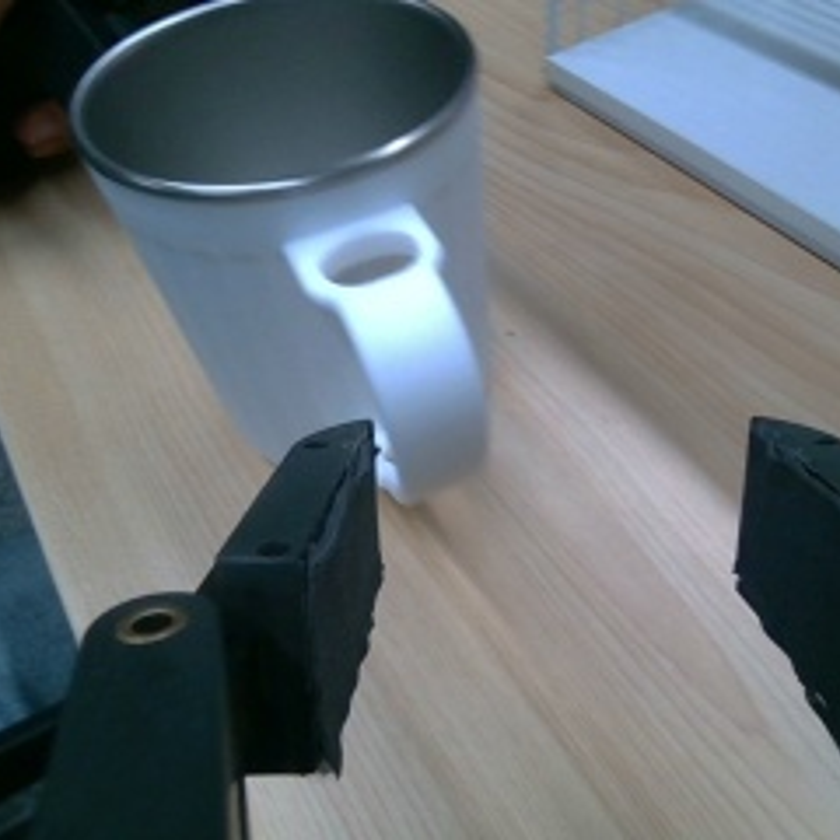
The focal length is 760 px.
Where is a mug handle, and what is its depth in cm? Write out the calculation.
Pixel: (365, 267)
Endpoints: (354, 227), (455, 473)
Size in the image = sqrt((455 - 354)**2 + (473 - 227)**2) = 266 px
True size ~ 5.2 cm
Distance from the camera = focal length * true size / size in the image = 760 * 5.2 / 266 = 14.9 cm
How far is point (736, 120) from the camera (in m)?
0.292
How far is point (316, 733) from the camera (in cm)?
7.2
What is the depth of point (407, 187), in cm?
14.9
